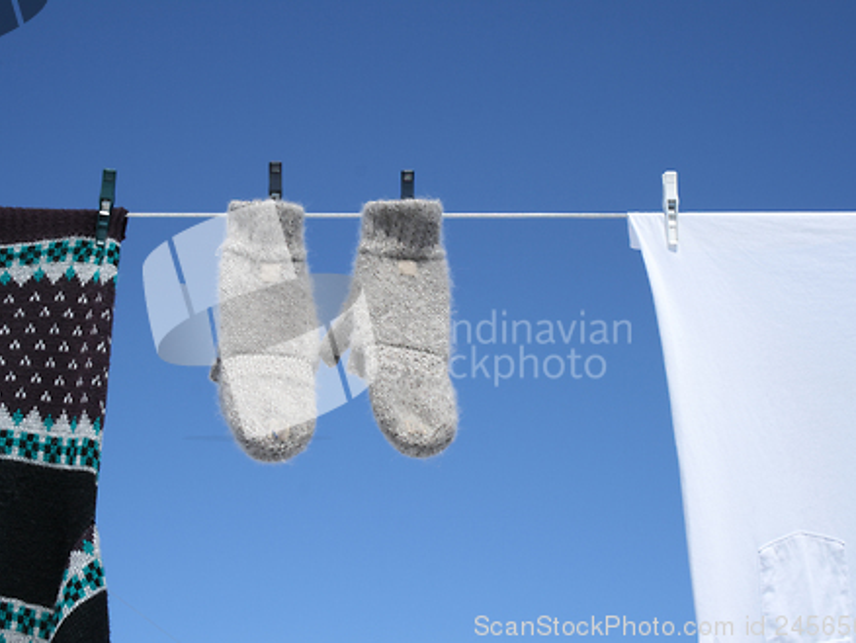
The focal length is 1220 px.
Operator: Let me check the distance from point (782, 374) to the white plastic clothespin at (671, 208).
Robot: Around 7.4 inches, point to point.
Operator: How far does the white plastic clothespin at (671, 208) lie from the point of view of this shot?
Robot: 46.1 inches.
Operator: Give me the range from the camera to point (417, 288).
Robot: The camera is 45.4 inches from point (417, 288).
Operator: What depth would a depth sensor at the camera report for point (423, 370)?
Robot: Roughly 44.5 inches from the viewpoint.
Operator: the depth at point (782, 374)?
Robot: 45.3 inches or so.
